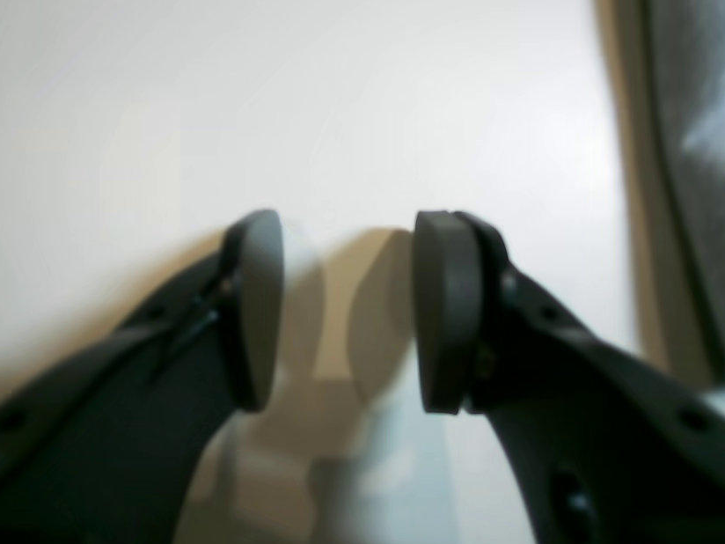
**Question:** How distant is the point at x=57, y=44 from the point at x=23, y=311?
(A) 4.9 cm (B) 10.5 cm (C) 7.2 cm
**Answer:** C

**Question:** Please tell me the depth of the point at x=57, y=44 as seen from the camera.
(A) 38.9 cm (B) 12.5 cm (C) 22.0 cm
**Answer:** B

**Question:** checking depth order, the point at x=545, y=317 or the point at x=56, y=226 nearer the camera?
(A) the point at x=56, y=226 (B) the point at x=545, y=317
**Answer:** B

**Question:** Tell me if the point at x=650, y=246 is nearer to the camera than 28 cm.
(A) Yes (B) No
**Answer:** A

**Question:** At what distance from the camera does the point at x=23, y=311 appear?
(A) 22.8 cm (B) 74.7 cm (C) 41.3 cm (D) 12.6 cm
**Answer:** D

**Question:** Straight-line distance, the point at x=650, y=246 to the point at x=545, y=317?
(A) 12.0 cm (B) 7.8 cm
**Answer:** B

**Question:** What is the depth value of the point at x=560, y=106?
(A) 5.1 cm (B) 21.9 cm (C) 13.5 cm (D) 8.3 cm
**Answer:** C

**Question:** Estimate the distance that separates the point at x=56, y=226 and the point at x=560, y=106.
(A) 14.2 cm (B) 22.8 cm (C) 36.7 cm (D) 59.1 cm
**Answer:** A

